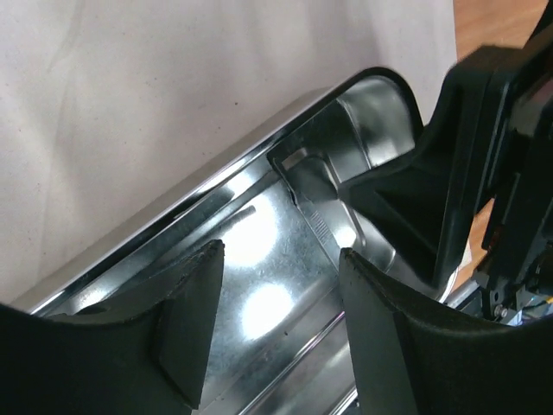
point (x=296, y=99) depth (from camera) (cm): 18.1
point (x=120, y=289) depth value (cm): 15.6
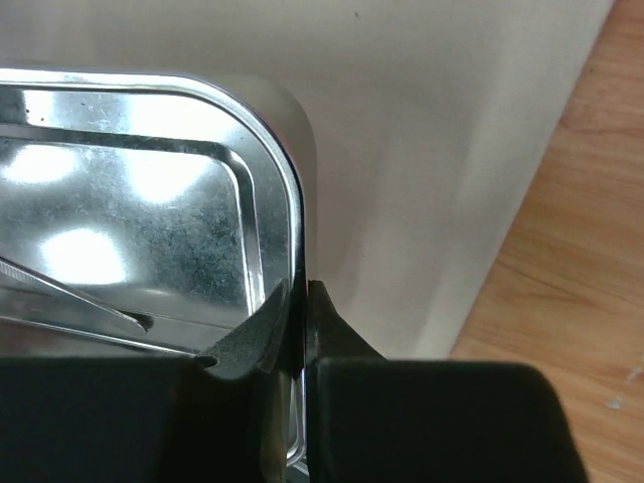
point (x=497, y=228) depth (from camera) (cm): 15.1
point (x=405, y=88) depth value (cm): 14.5
